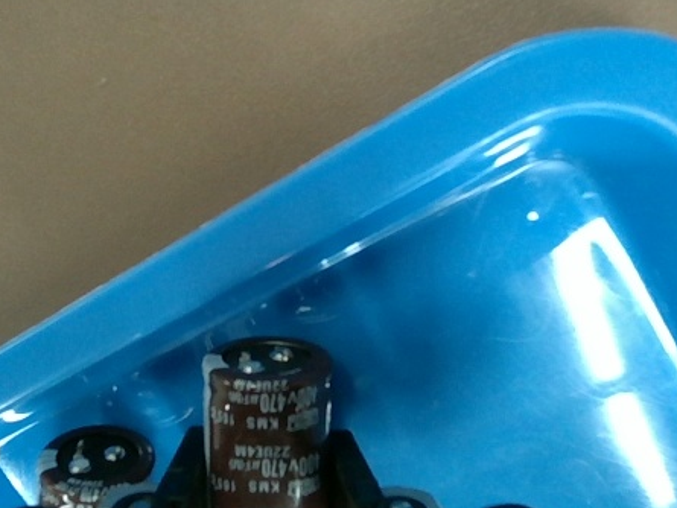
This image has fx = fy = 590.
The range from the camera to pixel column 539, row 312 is six inches.
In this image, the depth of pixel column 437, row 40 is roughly five inches.
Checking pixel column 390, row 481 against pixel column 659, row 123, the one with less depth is pixel column 659, row 123.
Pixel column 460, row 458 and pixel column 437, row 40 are four inches apart.
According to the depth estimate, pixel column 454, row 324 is six inches from the camera.
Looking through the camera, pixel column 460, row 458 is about six inches away.
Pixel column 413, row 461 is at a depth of six inches.
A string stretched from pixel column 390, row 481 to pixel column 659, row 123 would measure four inches.
